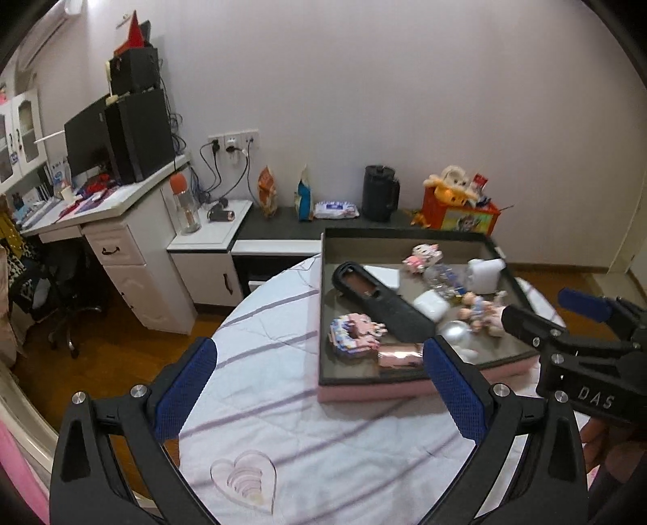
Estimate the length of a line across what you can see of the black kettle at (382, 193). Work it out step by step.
Physical size: about 15.9 cm
Edges: (362, 192), (399, 195)
Apparent size = sqrt((399 - 362)^2 + (195 - 192)^2) = 37 px
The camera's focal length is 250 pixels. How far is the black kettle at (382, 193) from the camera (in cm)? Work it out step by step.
Depth = focal length * physical size / apparent size = 250 * 15.9 / 37 = 107.4 cm
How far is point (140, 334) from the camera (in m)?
1.100
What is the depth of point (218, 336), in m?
0.297
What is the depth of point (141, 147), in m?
0.728
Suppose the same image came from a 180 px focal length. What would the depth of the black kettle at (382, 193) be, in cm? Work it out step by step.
Depth = focal length * physical size / apparent size = 180 * 15.9 / 37 = 77.4 cm
